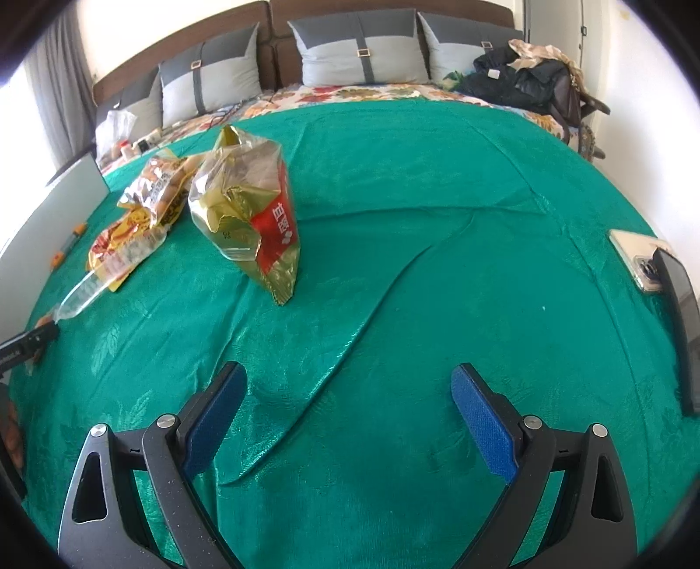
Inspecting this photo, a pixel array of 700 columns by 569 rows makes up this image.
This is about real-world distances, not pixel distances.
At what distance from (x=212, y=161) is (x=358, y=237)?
0.104m

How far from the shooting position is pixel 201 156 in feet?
0.645

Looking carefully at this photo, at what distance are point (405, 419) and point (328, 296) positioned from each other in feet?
0.252

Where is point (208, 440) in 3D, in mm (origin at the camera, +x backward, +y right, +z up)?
(-69, -45, -49)

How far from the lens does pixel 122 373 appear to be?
4.93 inches

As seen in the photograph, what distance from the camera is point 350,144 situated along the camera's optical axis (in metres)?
0.277

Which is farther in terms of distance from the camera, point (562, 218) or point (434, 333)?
point (562, 218)

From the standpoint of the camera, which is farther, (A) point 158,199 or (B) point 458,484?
(A) point 158,199

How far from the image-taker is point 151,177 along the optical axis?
197 millimetres

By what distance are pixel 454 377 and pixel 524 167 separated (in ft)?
0.856

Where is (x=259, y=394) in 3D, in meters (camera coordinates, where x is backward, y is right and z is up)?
(-0.116, -0.041, -0.050)

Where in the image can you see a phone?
(637, 258)

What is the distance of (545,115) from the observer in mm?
664

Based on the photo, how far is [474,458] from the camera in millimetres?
88

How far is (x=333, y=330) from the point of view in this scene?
135 mm

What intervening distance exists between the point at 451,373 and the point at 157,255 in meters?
0.238

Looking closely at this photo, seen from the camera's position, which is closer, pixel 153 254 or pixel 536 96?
pixel 153 254

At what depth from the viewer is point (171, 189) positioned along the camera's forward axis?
0.188 m
